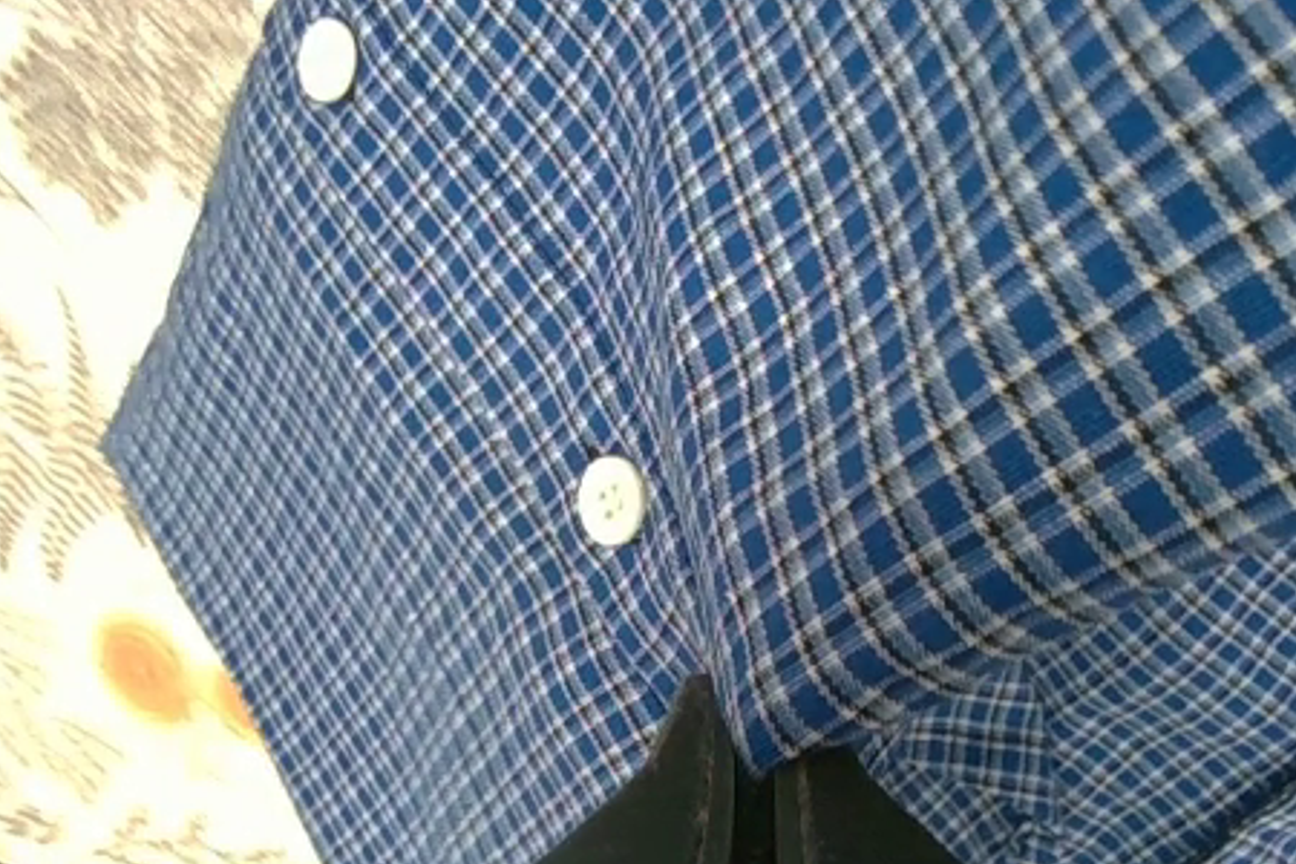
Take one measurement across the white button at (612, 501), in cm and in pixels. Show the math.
True size ≈ 1.2 cm
Endpoints: (612, 456), (612, 545)
Size in pixels = 545 − 456 = 89 px
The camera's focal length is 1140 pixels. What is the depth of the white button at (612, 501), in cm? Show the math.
Depth = focal length × true size / size in pixels = 1140 × 1.2 / 89 = 15.4 cm
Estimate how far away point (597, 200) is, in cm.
14.2
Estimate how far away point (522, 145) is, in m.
0.15
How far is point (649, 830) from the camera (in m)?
0.09
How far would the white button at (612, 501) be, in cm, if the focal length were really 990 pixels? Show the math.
Depth = focal length × true size / size in pixels = 990 × 1.2 / 89 = 13.3 cm
